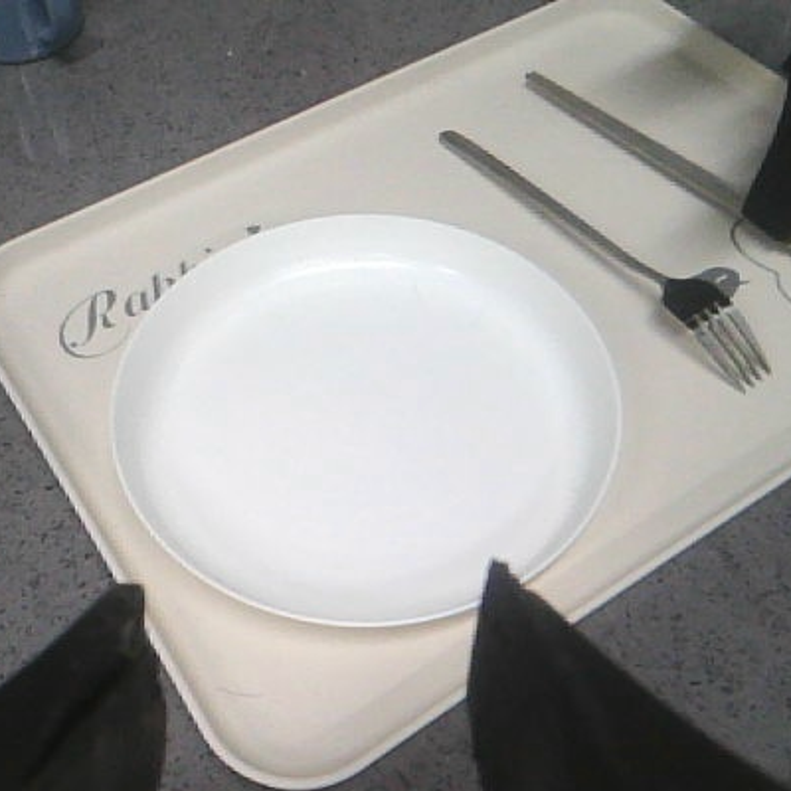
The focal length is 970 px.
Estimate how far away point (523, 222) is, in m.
0.42
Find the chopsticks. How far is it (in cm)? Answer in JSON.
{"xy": [679, 173], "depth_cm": 43.6}
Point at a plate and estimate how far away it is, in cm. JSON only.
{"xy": [368, 416], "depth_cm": 36.6}
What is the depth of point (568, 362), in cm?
37.0
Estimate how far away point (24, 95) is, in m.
0.50
